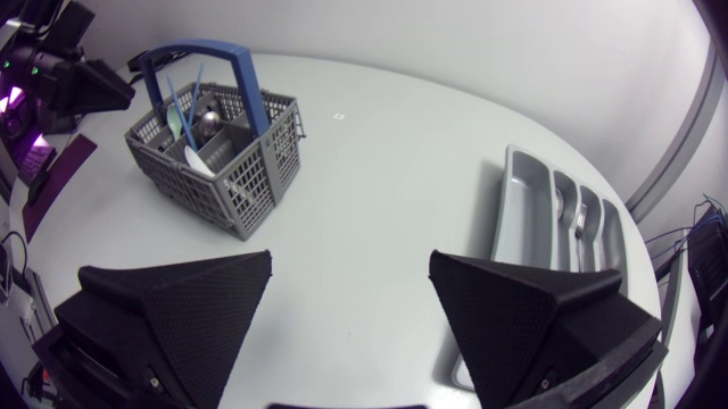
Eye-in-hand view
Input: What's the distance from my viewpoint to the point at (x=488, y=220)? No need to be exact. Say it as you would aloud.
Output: three hundred thirty-six millimetres
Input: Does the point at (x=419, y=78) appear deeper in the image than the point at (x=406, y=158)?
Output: yes
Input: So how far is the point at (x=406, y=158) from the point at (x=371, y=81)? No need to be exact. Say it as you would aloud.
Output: two hundred seventy-eight millimetres
